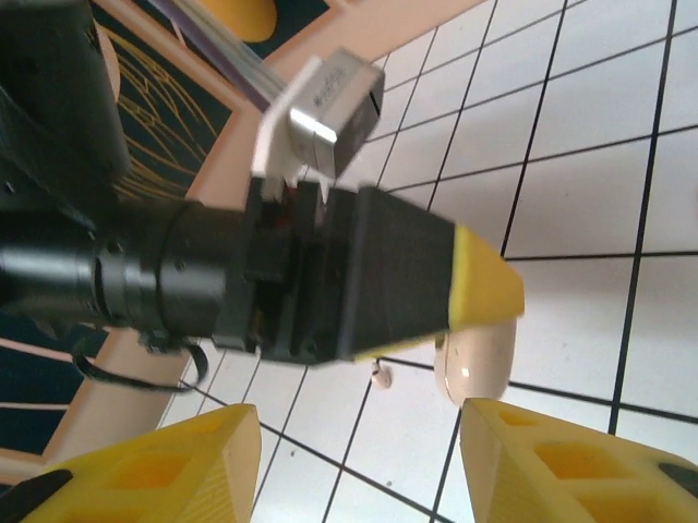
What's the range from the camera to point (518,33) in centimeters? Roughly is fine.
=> From where the picture was taken, point (518,33) is about 49cm away.
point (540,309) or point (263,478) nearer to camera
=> From the camera's viewpoint, the closer of point (540,309) and point (263,478) is point (540,309).
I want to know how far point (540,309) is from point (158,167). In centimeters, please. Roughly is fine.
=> Straight-line distance, point (540,309) to point (158,167): 67cm.
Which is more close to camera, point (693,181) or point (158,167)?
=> Point (693,181) and point (158,167) differ in depth, and the closer of them is point (693,181).
